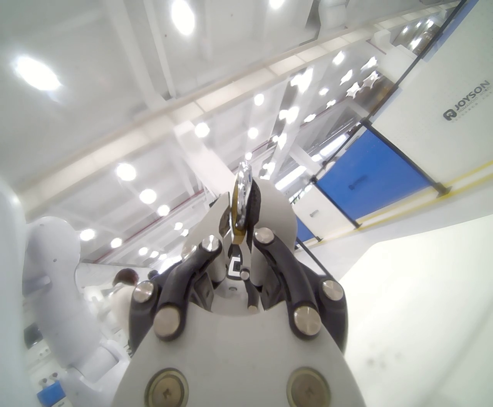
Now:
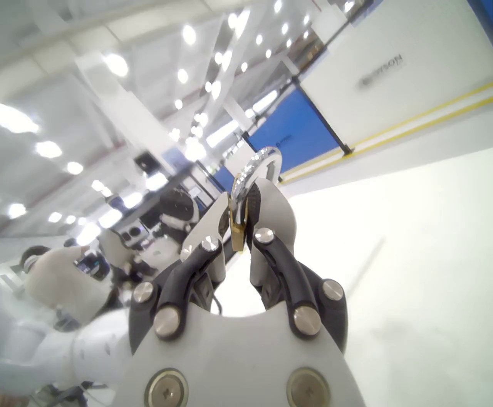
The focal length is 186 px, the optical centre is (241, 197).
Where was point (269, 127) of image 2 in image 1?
[340, 170]
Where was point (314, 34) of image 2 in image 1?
[381, 76]
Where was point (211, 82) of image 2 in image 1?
[278, 135]
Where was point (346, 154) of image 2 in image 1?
[441, 194]
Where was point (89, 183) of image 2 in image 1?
[172, 223]
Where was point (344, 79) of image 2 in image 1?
[424, 112]
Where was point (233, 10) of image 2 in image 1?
[297, 72]
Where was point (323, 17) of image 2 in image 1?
[389, 58]
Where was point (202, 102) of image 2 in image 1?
[269, 152]
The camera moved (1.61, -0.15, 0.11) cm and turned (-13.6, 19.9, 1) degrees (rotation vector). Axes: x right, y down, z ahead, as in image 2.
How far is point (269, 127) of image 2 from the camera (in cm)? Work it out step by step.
Match in image 1: (340, 170)
Lens distortion: small
Without the rotation = (340, 170) rotated by (13.6, -19.9, -1) degrees = (270, 127)
Parallax in x = 270 - 269 = 1 px, too small to triangulate
Depth by eye ≈ 300.4 cm
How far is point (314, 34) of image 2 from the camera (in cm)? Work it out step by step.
Match in image 1: (381, 76)
Lens distortion: too large to triangulate
Depth by eye ≈ 383.6 cm
